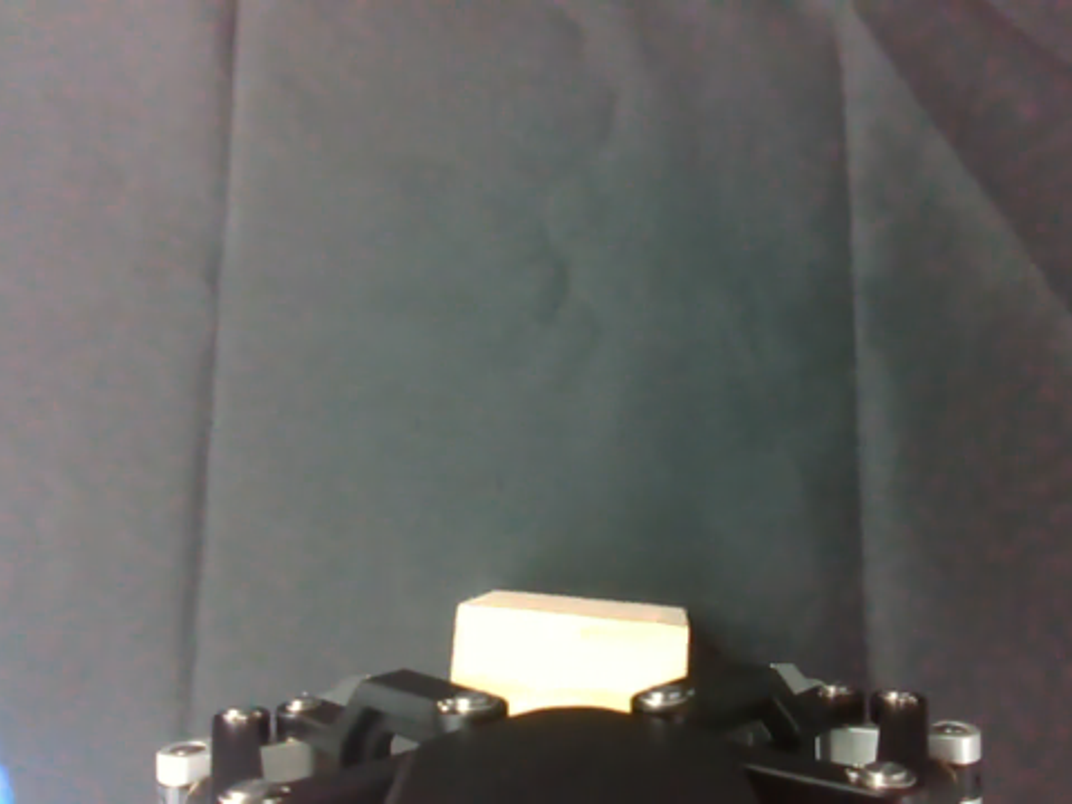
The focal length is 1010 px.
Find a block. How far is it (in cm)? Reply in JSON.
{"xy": [548, 648], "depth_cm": 26.4}
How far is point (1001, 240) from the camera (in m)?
0.331
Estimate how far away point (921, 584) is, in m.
0.316
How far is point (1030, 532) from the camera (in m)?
0.317
